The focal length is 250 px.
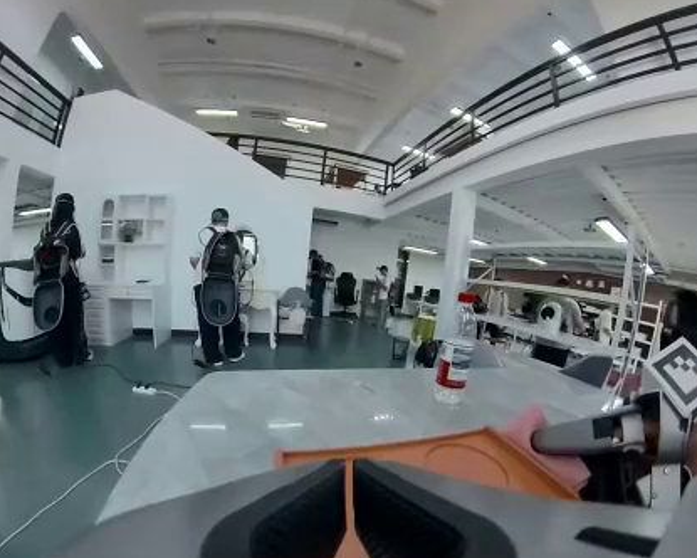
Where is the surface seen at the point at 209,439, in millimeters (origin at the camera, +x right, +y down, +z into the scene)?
(-196, 213, 277)

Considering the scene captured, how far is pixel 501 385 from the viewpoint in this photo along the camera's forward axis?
0.585 meters

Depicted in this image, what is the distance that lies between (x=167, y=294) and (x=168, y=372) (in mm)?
1383

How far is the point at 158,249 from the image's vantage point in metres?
2.895

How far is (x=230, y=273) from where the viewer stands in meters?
2.452

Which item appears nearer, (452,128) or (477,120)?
(477,120)

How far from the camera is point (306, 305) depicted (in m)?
3.319

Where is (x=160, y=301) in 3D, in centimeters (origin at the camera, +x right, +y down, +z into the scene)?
(-230.9, 18.3, 272.2)

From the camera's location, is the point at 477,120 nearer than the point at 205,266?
No

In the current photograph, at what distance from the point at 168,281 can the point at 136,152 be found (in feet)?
5.989

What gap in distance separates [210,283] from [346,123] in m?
7.187

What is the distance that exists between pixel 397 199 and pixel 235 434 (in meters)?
5.022

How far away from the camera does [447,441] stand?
0.736ft

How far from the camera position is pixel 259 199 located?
11.151 ft

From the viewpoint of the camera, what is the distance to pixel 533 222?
4.237m

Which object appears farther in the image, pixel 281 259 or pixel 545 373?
pixel 281 259

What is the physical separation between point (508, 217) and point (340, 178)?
3.353 meters

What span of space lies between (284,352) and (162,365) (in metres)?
1.385

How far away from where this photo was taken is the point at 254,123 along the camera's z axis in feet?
22.593

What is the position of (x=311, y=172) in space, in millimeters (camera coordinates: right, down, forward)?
(-733, -2186, 5161)

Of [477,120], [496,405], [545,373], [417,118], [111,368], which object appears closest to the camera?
[496,405]

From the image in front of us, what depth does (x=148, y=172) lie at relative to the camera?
111.44 inches

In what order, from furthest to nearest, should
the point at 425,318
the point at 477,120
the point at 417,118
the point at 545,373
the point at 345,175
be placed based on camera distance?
the point at 417,118
the point at 345,175
the point at 425,318
the point at 477,120
the point at 545,373
